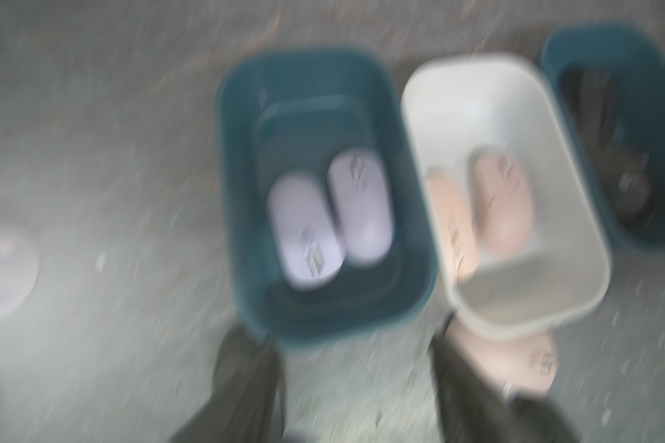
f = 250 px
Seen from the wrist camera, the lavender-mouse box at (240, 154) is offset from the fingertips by 4.5 in to the left.
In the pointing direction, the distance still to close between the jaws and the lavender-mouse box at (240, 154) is 7.1 in.
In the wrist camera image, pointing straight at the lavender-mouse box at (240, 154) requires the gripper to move up.
